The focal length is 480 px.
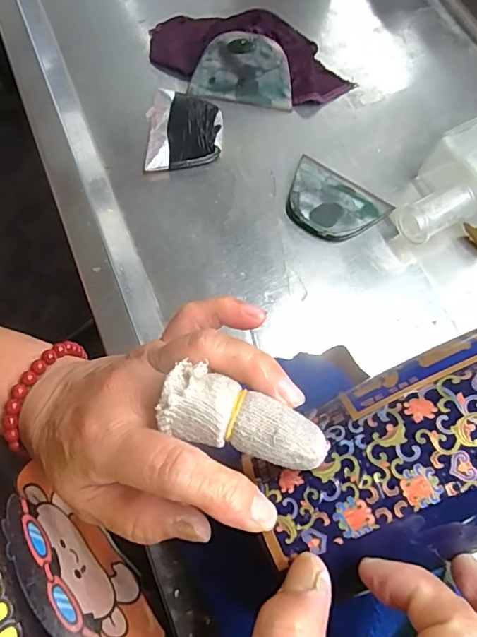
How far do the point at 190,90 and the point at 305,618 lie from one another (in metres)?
0.399

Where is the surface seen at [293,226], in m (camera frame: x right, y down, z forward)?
(0.043, -0.071, 0.369)

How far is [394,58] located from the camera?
454 mm

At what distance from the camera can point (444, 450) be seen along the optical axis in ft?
0.600

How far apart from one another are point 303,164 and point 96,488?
29.3 centimetres

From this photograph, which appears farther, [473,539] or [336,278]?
[336,278]

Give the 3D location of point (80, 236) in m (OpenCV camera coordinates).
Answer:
(-0.116, -0.060, 0.350)

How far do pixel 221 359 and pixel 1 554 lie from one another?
0.408ft

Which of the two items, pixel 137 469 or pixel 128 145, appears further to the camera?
pixel 128 145

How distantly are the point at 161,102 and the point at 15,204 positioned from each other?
75.2 centimetres

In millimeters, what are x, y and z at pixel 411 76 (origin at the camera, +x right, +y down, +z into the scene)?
(163, -229, 451)

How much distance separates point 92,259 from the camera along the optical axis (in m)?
0.343

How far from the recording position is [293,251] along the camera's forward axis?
0.361 metres

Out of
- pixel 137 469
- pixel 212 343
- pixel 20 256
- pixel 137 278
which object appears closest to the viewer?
pixel 137 469

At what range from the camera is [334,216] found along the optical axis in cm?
36.7

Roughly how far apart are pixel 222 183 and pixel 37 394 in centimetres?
22.5

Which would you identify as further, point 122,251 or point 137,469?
point 122,251

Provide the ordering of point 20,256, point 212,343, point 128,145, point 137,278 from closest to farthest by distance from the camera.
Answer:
point 212,343 → point 137,278 → point 128,145 → point 20,256

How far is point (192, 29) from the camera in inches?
17.08

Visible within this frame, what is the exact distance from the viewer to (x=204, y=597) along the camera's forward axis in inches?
10.15

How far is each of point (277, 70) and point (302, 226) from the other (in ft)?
0.486

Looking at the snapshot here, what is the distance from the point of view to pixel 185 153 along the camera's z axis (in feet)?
1.265

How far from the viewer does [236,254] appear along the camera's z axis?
0.358 metres
